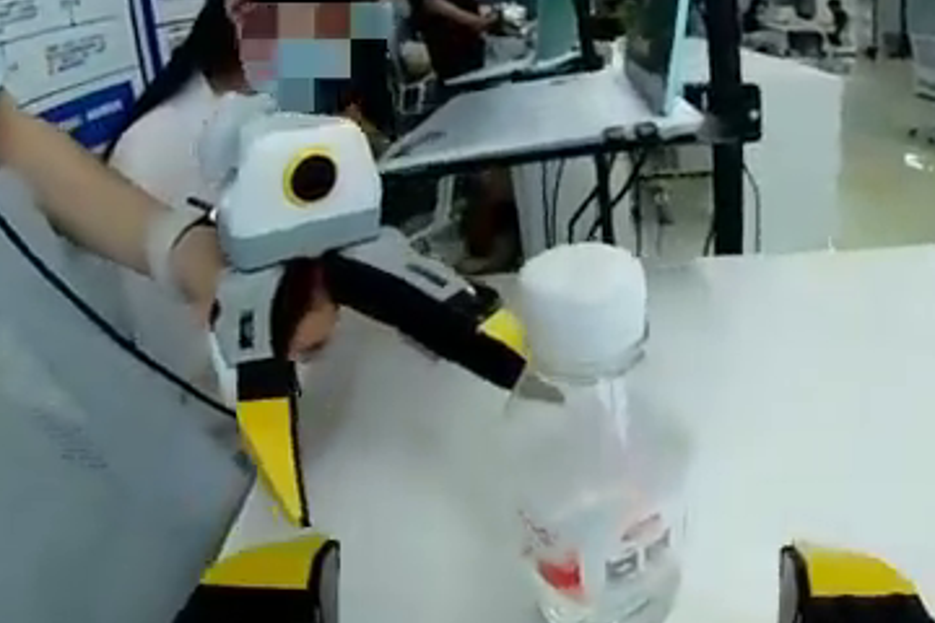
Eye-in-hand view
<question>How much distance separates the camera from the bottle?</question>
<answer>0.141 m or so.</answer>
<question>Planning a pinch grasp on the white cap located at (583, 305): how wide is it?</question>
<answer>0.030 m</answer>
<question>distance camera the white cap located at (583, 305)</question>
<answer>Roughly 0.124 m from the viewpoint.</answer>
